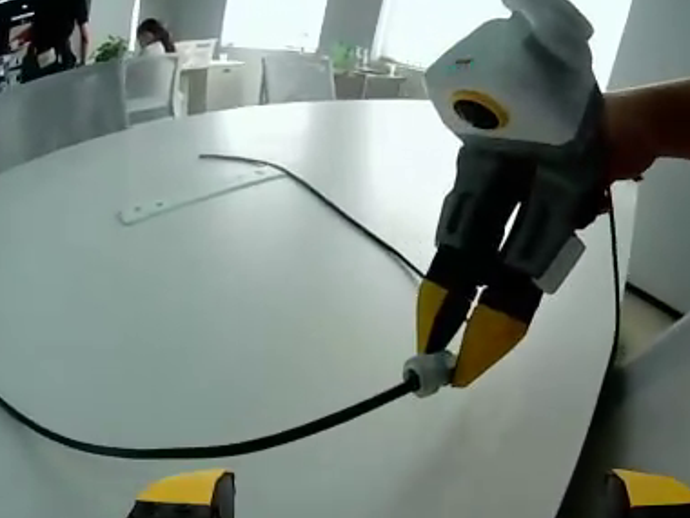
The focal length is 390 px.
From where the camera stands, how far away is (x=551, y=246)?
0.534 ft

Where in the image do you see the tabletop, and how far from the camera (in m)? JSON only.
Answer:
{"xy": [104, 304], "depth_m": 0.341}

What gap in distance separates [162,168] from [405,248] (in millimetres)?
499

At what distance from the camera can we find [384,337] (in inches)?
13.54

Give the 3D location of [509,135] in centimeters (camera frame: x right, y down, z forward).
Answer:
(7.5, -6.1, 16.5)

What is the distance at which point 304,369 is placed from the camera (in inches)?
11.92

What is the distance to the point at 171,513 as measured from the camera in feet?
0.23

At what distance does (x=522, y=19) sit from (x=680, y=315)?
2665 millimetres

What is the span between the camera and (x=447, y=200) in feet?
0.71

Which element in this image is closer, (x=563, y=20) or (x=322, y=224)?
(x=563, y=20)

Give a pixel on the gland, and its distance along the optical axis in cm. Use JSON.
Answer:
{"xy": [423, 373], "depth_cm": 18.3}

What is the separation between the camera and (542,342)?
1.168 ft

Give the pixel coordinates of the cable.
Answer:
[158, 453]

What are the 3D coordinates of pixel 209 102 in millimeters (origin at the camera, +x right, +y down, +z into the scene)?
(-1361, -1522, 3385)

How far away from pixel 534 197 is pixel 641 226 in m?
2.38

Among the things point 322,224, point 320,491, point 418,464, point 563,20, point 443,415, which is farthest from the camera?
point 322,224

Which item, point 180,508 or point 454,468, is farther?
point 454,468

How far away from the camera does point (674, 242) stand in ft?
5.56

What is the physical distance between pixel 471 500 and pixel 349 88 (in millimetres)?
2687

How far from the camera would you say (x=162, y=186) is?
0.59 meters
